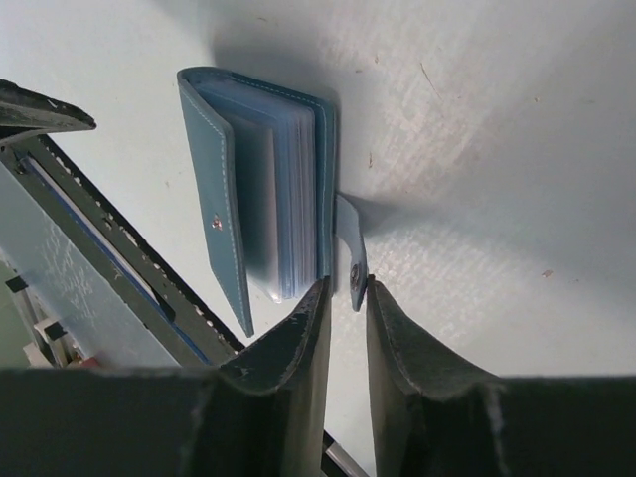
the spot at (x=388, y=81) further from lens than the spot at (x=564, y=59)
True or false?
True.
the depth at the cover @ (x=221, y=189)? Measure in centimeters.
16.3 cm.
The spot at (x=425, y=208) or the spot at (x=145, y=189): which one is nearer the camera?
The spot at (x=425, y=208).
